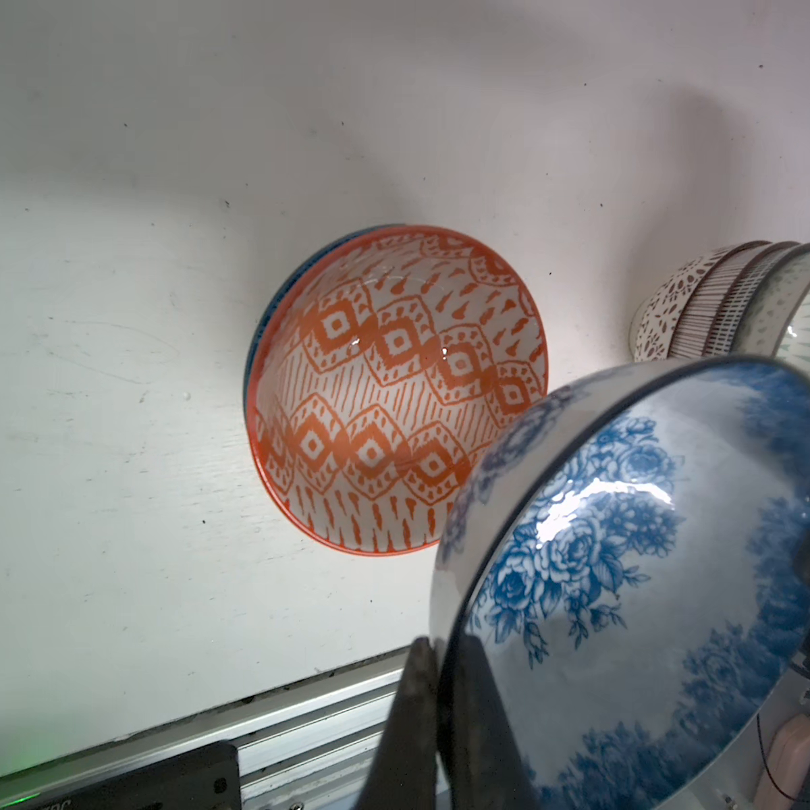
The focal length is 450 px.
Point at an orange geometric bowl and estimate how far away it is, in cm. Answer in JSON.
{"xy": [398, 358], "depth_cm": 21.2}
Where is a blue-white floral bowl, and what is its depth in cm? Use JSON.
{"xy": [636, 507], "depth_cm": 15.0}
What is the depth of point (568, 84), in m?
0.232
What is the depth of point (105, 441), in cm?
18.9
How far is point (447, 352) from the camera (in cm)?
21.4
